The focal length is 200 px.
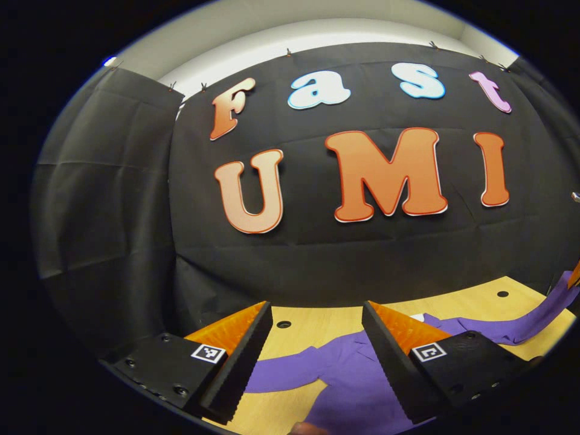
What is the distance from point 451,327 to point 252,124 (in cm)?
114.7

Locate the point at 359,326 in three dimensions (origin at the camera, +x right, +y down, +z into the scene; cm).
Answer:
(23.6, 44.6, 55.7)

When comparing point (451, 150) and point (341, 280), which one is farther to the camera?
point (341, 280)

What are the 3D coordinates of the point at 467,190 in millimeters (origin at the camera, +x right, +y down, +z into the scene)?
(586, -112, 436)

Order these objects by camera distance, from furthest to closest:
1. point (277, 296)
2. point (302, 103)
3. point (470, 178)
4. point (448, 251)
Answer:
point (277, 296) → point (302, 103) → point (448, 251) → point (470, 178)

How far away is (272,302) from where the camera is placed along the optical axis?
0.838m

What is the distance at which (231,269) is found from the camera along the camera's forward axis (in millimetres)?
861

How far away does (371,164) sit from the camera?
563mm

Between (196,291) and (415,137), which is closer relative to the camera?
(415,137)

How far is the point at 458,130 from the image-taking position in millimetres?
390

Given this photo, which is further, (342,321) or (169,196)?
(169,196)

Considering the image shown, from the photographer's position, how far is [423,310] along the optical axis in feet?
1.708

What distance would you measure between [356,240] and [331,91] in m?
0.664

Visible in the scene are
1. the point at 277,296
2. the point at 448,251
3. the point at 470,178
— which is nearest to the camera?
the point at 470,178

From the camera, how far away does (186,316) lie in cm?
87.8

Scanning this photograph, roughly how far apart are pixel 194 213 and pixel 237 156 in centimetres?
39.2

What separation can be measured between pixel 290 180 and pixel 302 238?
244 millimetres

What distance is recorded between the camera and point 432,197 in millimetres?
502

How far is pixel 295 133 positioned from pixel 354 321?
2.747ft

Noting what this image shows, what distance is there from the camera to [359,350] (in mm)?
411

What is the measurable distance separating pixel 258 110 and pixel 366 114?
1.518 ft

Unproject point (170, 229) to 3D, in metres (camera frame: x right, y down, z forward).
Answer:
(-0.677, 0.073, 0.940)

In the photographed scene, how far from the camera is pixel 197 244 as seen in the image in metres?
0.913
